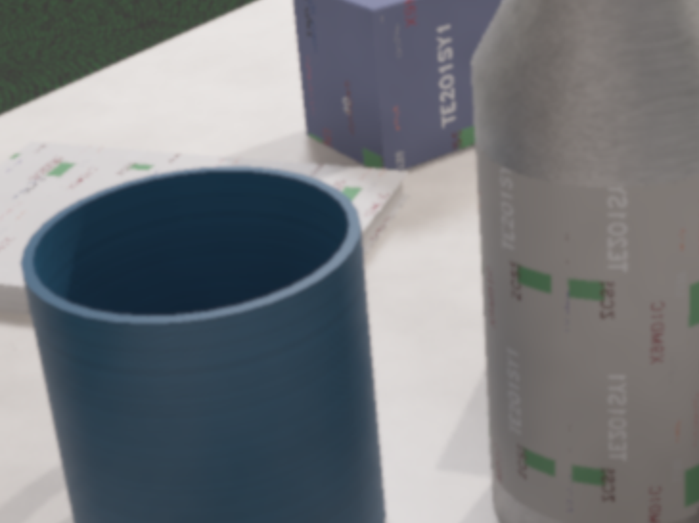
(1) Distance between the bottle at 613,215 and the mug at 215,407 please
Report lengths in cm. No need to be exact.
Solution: roughly 10cm
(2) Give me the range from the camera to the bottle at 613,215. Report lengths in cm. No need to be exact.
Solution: roughly 35cm
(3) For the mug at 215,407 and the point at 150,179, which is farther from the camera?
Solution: the point at 150,179
